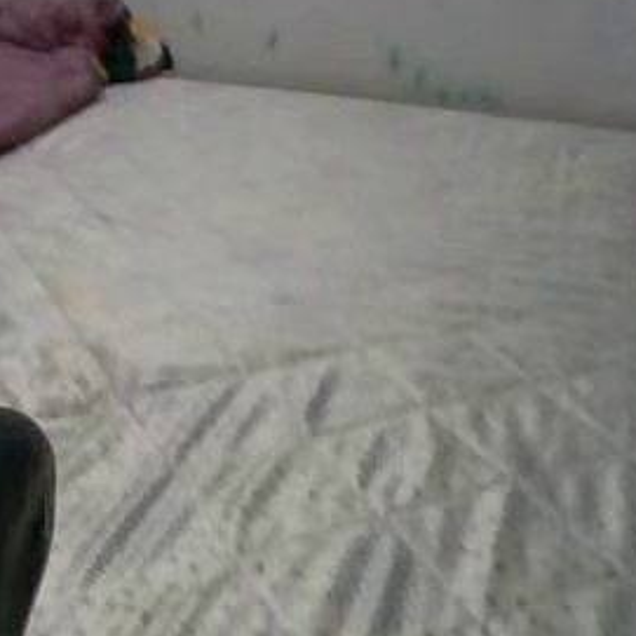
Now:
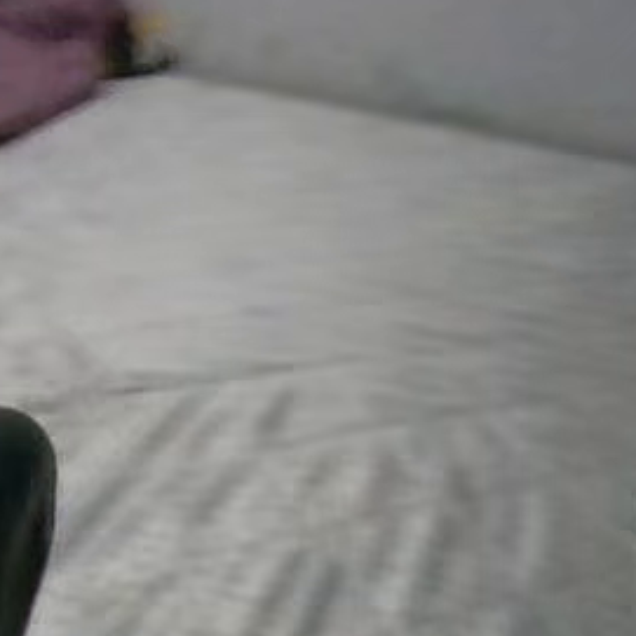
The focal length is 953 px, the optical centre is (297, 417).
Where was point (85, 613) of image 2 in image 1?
[141, 621]
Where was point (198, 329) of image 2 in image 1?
[228, 321]
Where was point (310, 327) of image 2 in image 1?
[346, 311]
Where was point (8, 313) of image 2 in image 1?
[27, 317]
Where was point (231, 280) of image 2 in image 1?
[257, 270]
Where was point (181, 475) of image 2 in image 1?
[228, 469]
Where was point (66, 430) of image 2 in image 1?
[98, 429]
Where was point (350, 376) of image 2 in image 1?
[395, 358]
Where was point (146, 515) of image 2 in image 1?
[195, 512]
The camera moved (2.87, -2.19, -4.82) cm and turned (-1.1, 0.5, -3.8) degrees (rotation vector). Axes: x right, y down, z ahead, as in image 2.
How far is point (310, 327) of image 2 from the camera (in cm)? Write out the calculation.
Match in image 1: (346, 311)
Lens distortion: small
With the camera's turn undone = (346, 311) rotated by (1.1, -0.5, 3.8) degrees = (345, 296)
Parallax in x = 345 − 310 = 35 px
Pixels from centre = 345 − 297 = 48 px
Depth = (focal length × move right − pixels from centre × move ahead) ÷ parallax = (953 × 2.87 − 48 × (-4.82)) ÷ 35 = (2735.11 − (-231.36)) ÷ 35 = 2966.47 ÷ 35 = 84.8 cm
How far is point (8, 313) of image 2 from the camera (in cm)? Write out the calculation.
Match in image 1: (27, 317)
Lens distortion: small
With the camera's turn undone = (27, 317) rotated by (1.1, -0.5, 3.8) degrees = (25, 280)
Parallax in y = 280 − 313 = -33 px
Pixels from centre = 280 − 417 = -137 px
Depth = (focal length × move down − pixels from centre × move ahead) ÷ parallax = (953 × (-2.19) − (-137) × (-4.82)) ÷ (-33) = (-2087.07 − 660.34) ÷ (-33) = -2747.41 ÷ (-33) = 83.3 cm
